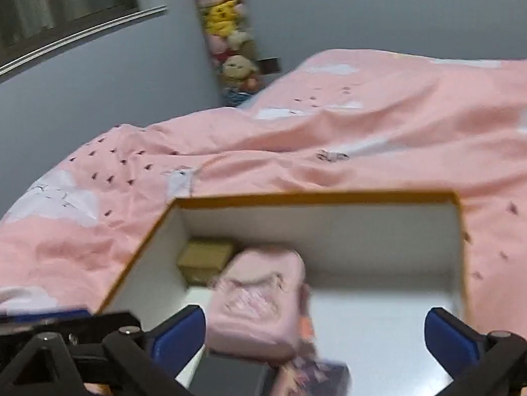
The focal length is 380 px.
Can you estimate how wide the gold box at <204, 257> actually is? The estimated width of the gold box at <204, 257> is 6.4 cm.
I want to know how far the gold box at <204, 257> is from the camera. The distance between the camera and the gold box at <204, 257> comes out to 40.1 cm.
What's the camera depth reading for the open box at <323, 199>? The open box at <323, 199> appears at a camera distance of 35.4 cm.
